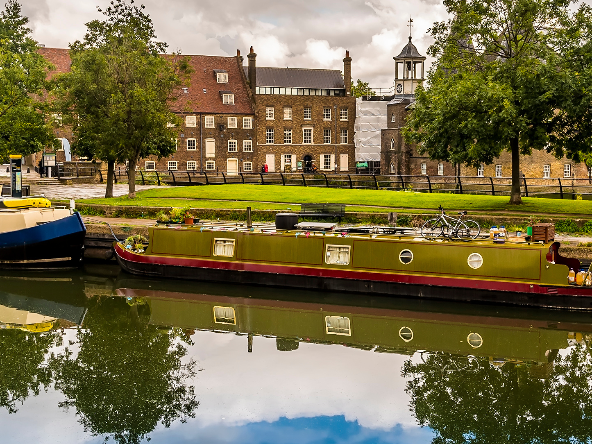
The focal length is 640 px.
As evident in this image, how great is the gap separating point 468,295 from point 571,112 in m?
8.68

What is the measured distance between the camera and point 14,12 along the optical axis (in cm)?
5524

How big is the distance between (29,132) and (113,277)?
1755cm

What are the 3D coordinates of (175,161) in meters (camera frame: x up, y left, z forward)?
(5.48, 10.80, 59.17)

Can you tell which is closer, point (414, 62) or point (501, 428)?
point (501, 428)

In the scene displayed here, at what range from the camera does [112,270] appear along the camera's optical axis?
25255 millimetres

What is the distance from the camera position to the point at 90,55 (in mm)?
31266

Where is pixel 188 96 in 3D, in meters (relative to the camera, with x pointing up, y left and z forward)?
(11.69, 9.87, 60.01)

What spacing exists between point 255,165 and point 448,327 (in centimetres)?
4648

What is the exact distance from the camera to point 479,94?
2222 centimetres

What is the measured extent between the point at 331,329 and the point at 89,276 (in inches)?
449

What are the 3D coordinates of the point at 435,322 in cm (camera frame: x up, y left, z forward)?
(-275, -380, 1733)

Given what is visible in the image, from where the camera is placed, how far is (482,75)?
78.5 ft

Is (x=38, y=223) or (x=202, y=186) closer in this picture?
(x=38, y=223)

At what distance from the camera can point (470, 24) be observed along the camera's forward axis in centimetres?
2410

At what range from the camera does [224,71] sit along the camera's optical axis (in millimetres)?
62217

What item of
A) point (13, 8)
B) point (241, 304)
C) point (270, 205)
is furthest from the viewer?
point (13, 8)

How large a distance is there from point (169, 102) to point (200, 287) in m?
36.4

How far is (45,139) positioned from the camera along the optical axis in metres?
38.9

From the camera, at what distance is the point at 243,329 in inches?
682

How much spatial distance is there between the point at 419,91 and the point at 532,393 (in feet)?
56.7

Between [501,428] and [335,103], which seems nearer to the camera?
[501,428]

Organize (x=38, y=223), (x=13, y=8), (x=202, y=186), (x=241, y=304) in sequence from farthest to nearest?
1. (x=13, y=8)
2. (x=202, y=186)
3. (x=38, y=223)
4. (x=241, y=304)
